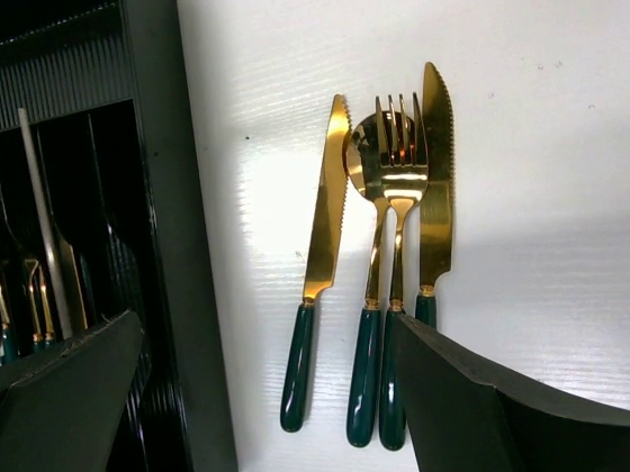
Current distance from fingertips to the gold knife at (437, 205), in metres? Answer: 0.123 m
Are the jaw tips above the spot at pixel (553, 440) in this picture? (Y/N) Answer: Y
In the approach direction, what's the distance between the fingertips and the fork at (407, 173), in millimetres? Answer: 97 mm
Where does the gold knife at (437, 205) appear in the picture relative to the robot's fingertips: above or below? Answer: above
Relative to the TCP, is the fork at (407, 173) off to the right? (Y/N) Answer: Y
